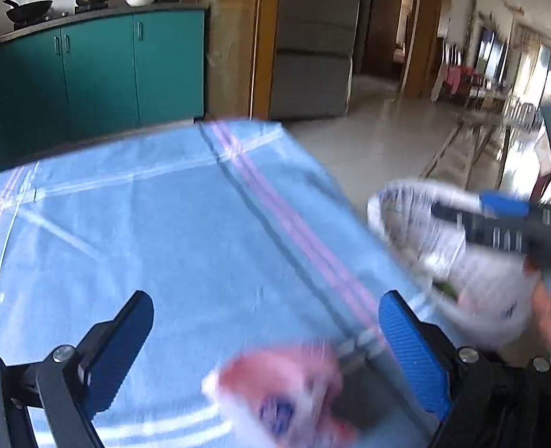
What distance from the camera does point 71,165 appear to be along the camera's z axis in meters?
0.35

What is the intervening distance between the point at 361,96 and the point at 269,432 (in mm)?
3264

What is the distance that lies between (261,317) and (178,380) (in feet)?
0.25

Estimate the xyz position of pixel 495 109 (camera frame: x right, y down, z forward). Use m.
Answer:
(3.615, -1.805, 3.523)

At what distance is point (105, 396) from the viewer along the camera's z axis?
0.207 feet

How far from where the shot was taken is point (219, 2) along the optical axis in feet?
4.06

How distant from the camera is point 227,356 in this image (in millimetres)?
180

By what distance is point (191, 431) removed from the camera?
0.14 metres

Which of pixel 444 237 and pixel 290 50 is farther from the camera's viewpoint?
pixel 290 50

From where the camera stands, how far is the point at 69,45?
1.05 metres

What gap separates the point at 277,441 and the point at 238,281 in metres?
0.14

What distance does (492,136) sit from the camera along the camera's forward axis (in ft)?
5.25

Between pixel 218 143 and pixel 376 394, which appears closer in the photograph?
pixel 376 394

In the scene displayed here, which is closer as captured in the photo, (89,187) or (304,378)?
(304,378)

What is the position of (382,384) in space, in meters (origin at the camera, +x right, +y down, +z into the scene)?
(0.073, 0.110, 0.170)

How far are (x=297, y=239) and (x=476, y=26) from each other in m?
5.41

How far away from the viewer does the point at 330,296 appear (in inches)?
9.00

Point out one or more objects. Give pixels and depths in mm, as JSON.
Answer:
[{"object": "pink plastic packet", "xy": [291, 404], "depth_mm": 111}]
